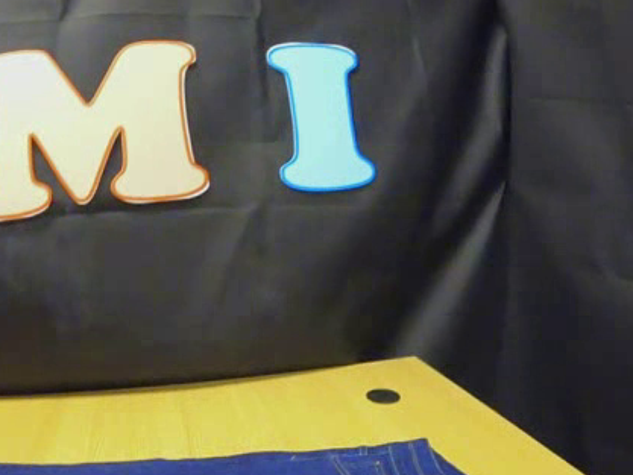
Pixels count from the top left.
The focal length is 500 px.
The surface at [375, 422]: less than 20 inches from camera? (Y/N) N
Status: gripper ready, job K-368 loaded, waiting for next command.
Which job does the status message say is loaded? Job K-368
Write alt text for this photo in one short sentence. Large cut-out letters hang on dark fabric behind a wooden table with some denim on it.
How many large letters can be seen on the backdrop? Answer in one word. Two
Report the depth value at the wooden worktop at pixel [164, 418]. The wooden worktop at pixel [164, 418] appears at a camera distance of 24.7 inches.
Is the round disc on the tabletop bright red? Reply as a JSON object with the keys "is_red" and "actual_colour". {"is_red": false, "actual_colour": "black"}
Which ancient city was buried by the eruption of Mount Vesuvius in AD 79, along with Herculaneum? Pompeii
How much is the distance from the surface at [374, 102] to the wooden worktop at pixel [164, 418]? The surface at [374, 102] and the wooden worktop at pixel [164, 418] sit about 27.6 inches from each other.
